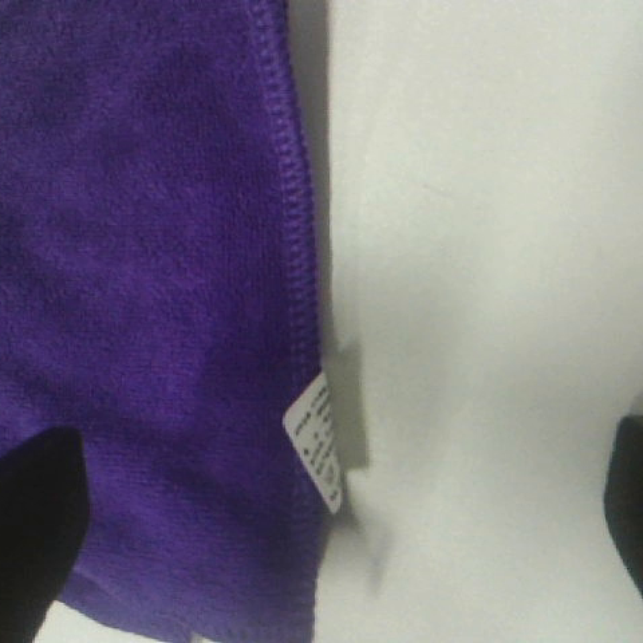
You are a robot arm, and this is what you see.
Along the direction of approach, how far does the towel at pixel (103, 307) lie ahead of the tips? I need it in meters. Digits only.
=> 0.029
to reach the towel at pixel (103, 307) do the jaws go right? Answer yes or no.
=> No.
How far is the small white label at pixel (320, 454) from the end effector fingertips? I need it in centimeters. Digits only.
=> 0.6
